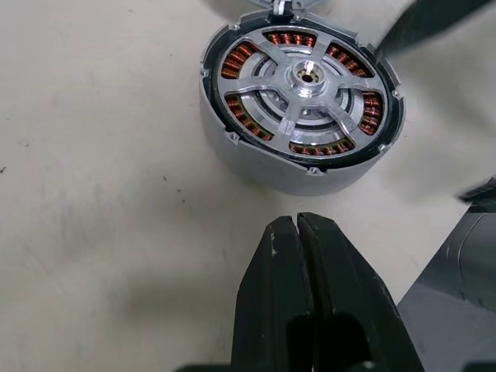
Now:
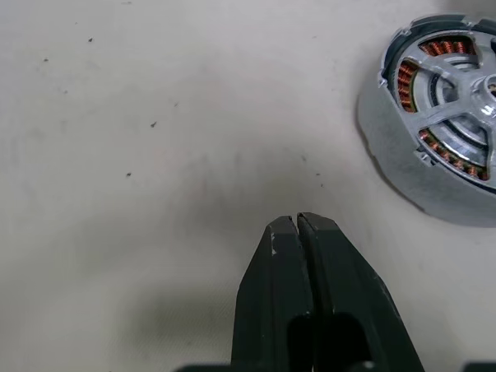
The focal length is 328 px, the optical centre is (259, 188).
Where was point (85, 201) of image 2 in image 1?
out of view
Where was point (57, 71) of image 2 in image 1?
out of view
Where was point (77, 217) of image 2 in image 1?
out of view
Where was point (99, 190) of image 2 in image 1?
out of view
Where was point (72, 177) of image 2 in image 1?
out of view
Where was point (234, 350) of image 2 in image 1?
on the gripper
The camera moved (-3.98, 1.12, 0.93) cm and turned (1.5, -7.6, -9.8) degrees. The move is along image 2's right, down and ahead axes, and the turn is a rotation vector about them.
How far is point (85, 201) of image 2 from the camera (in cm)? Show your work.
Match in image 1: out of view, so can't triangulate
Depth by eye: about 12.2 cm
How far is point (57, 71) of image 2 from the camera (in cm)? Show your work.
Match in image 1: out of view, so can't triangulate
Depth by eye: about 13.1 cm
